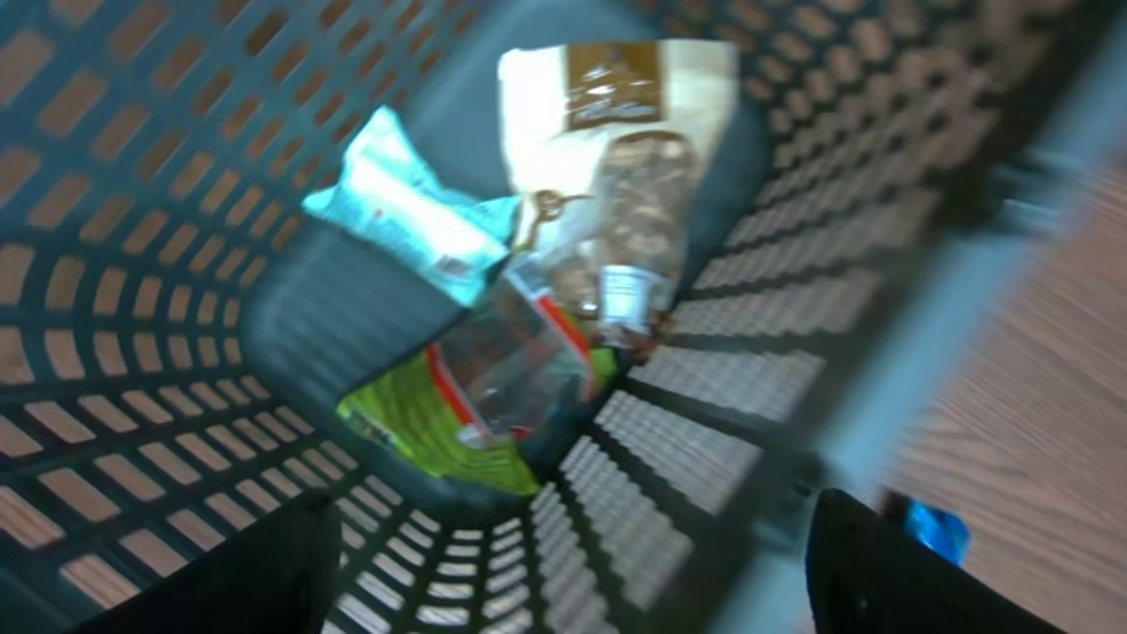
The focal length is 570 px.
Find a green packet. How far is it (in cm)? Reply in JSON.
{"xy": [511, 370], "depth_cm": 33.5}
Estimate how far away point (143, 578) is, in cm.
18.6
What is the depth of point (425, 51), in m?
0.367
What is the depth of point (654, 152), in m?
0.376
